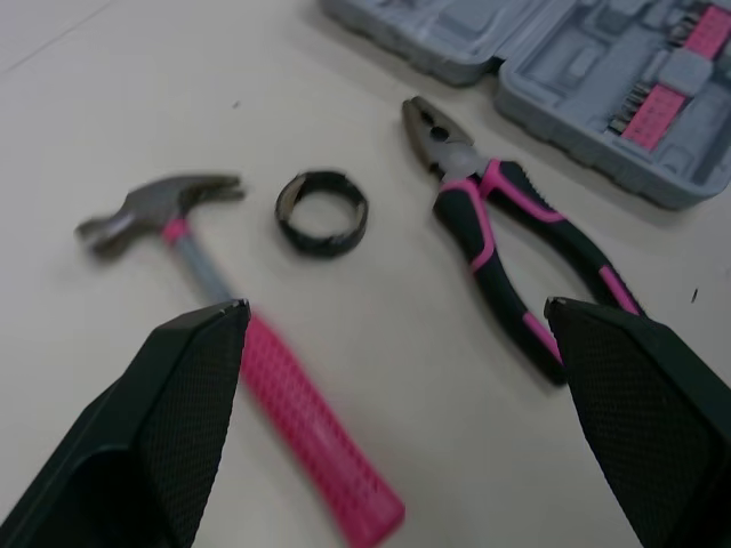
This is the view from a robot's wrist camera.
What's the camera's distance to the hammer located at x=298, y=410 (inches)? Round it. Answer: The camera is 7 in from the hammer located at x=298, y=410.
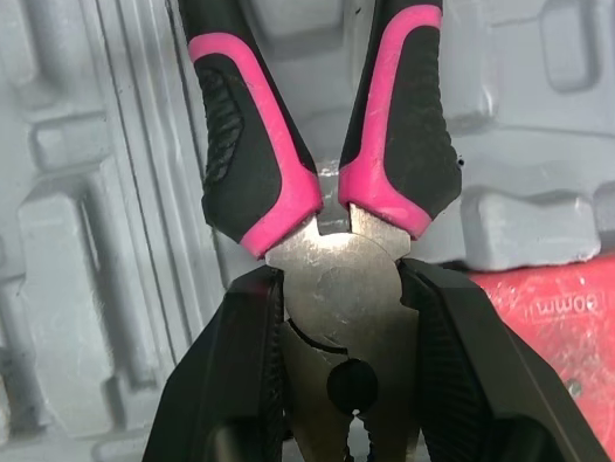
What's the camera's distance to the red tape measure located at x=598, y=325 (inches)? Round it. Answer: The camera is 4 in from the red tape measure located at x=598, y=325.
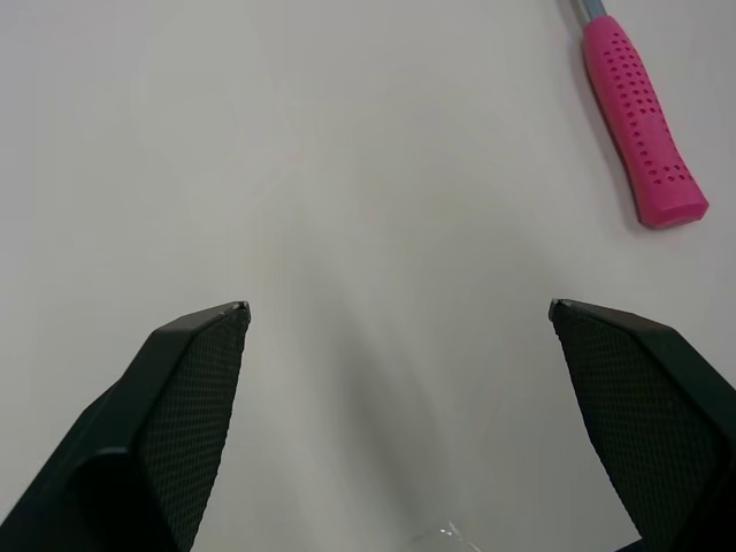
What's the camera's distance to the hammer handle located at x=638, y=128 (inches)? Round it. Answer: The camera is 7 in from the hammer handle located at x=638, y=128.
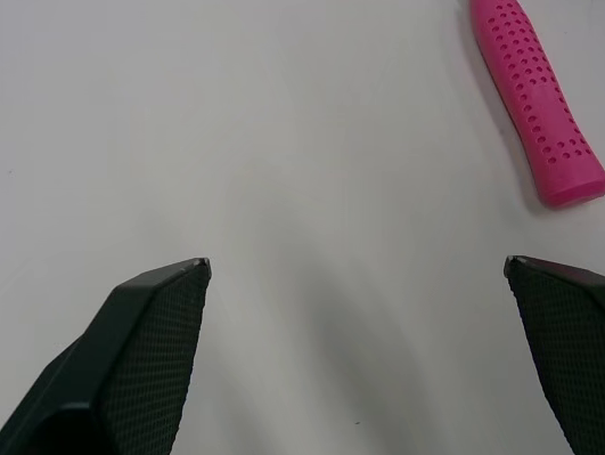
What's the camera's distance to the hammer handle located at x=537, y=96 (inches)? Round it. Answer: The camera is 6 in from the hammer handle located at x=537, y=96.
